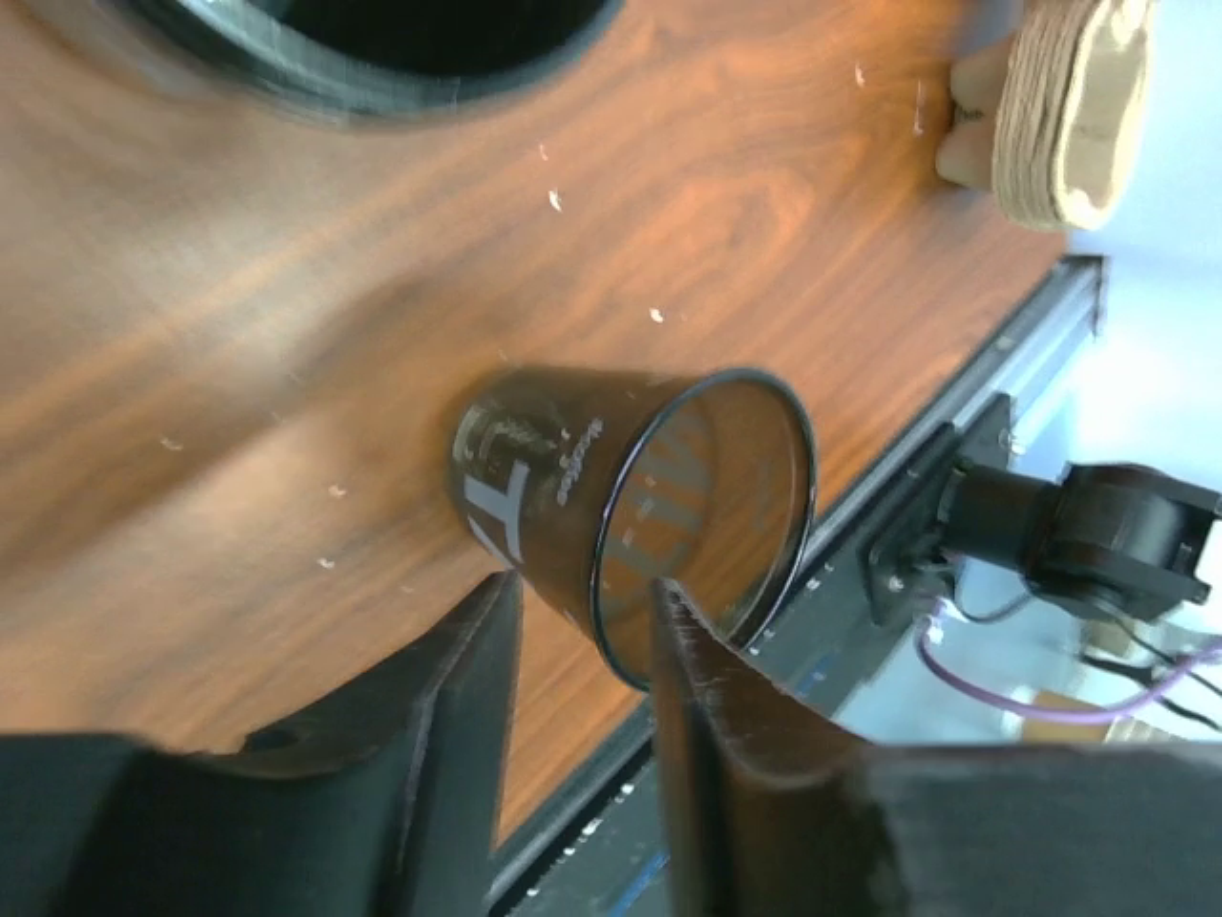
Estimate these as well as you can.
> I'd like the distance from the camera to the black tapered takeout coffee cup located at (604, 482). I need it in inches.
6.6 in
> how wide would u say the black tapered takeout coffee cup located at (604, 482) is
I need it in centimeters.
10.3 cm
